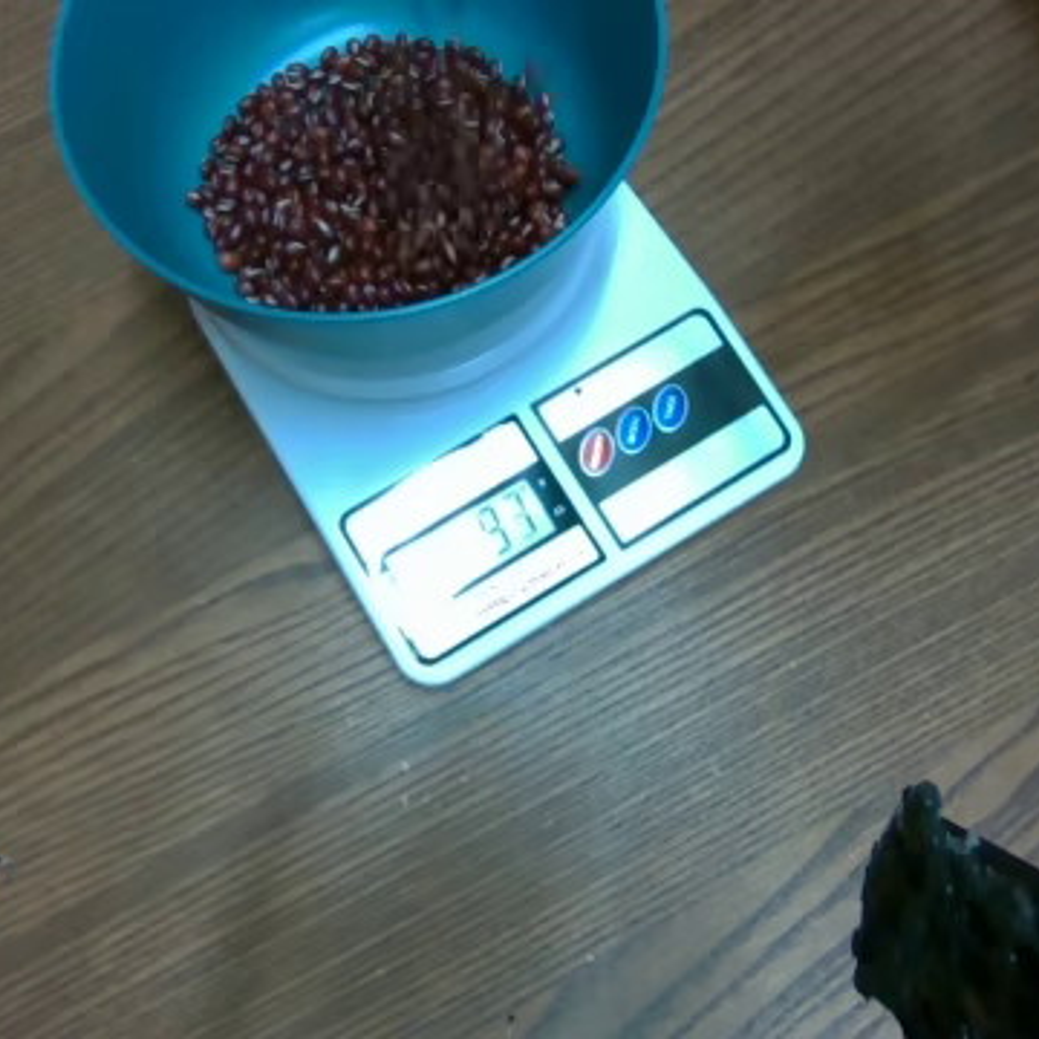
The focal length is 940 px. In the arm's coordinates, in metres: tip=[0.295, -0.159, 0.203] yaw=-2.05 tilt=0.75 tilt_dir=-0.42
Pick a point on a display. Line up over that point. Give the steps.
Display: pixel (500, 529)
Going straight down, the gripper lands at: (469, 819)
Offset right in the picture ≈ 0.011 m
Offset up in the picture ≈ 0.089 m
Picture right, in the arm's axes = (cos(yaw), sin(yaw)) = (cos(-2.05), sin(-2.05)) = (-0.461, -0.887)
Picture up, in the arm's axes = (-sin(yaw), cos(yaw)) = (0.887, -0.461)
Move = offset right × picture right + offset up × picture up = 0.011 × (-0.461, -0.887) + 0.089 × (0.887, -0.461) = (0.074, -0.051) m
Goal = tip + move = (0.295, -0.159) + (0.074, -0.051) = (0.369, -0.210) m
Length of the move = √(0.074² + (-0.051)²) = 0.090 m
Lined up before the move (within 0.02 m)? 0.090 ≥ 0.02, so no
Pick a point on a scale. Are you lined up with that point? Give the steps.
Scale: pixel (512, 471)
Going straight down, the gripper lands at: (469, 819)
Offset right in the picture ≈ 0.015 m
Offset up in the picture ≈ 0.108 m
Picture right, in the arm's axes = (cos(yaw), sin(yaw)) = (cos(-2.05), sin(-2.05)) = (-0.461, -0.887)
Picture up, in the arm's axes = (-sin(yaw), cos(yaw)) = (0.887, -0.461)
Move = offset right × picture right + offset up × picture up = 0.015 × (-0.461, -0.887) + 0.108 × (0.887, -0.461) = (0.089, -0.063) m
Goal = tip + move = (0.295, -0.159) + (0.089, -0.063) = (0.384, -0.222) m
Length of the move = √(0.089² + (-0.063)²) = 0.109 m
Lined up (within 0.02 m)? 0.109 ≥ 0.02, so no
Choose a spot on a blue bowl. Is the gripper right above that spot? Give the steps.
Blue bowl: pixel (160, 62)
Going straight down, the gripper lands at: (469, 819)
Offset right in the picture ≈ -0.093 m
Offset up in the picture ≈ 0.225 m
Picture right, in the arm's axes = (cos(yaw), sin(yaw)) = (cos(-2.05), sin(-2.05)) = (-0.461, -0.887)
Picture up, in the arm's axes = (-sin(yaw), cos(yaw)) = (0.887, -0.461)
Move = offset right × picture right + offset up × picture up = -0.093 × (-0.461, -0.887) + 0.225 × (0.887, -0.461) = (0.242, -0.021) m
Goal = tip + move = (0.295, -0.159) + (0.242, -0.021) = (0.537, -0.180) m
Length of the move = √(0.242² + (-0.021)²) = 0.243 m
Lined up (within 0.02 m)? 0.243 ≥ 0.02, so no
